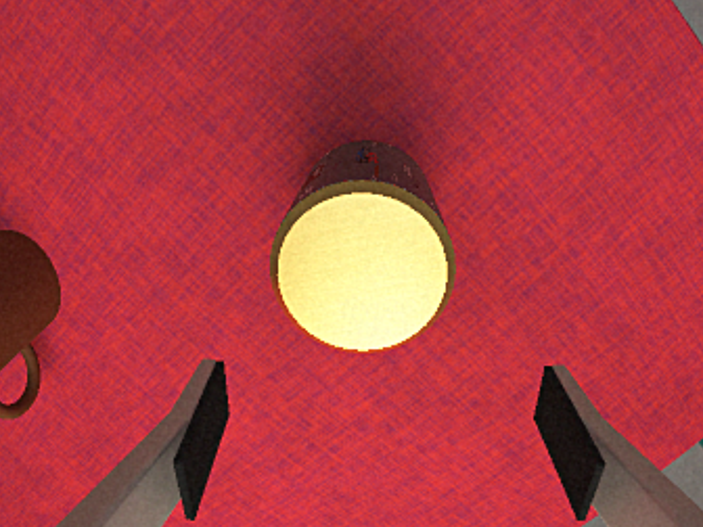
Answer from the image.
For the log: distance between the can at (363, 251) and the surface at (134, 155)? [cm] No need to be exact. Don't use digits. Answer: Eighteen centimetres.
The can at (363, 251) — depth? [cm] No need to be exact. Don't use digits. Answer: Twenty-one centimetres.
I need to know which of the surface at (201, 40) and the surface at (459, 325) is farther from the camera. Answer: The surface at (459, 325).
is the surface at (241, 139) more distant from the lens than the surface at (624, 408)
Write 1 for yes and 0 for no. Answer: 0
